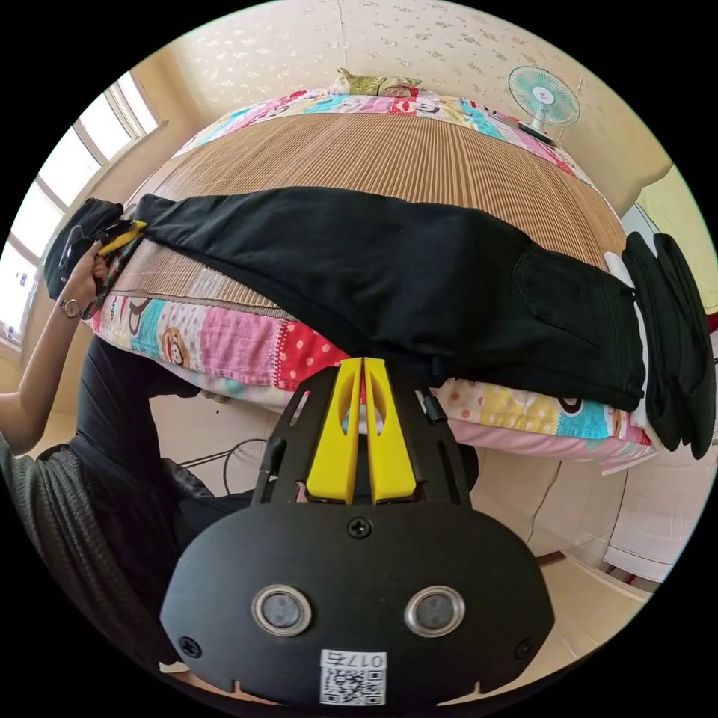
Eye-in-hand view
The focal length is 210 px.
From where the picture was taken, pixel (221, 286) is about 0.215 meters away.
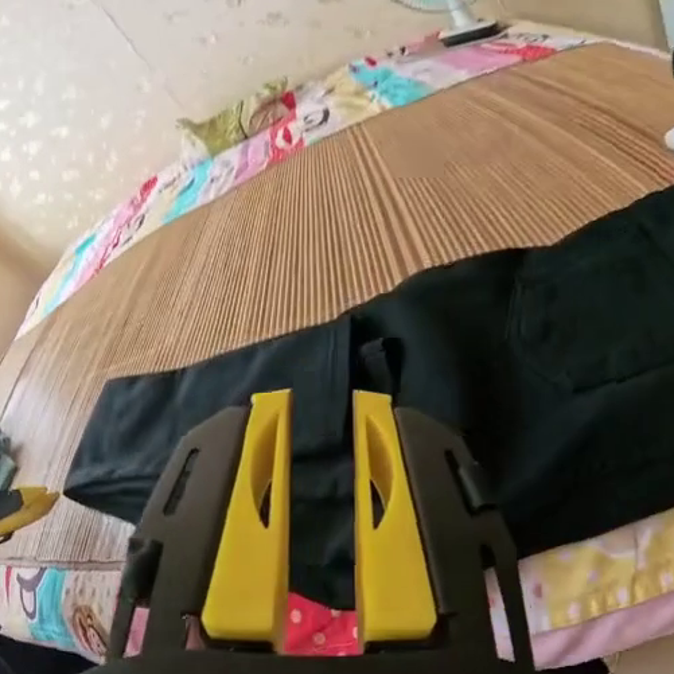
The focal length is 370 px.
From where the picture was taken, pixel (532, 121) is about 0.447 meters away.
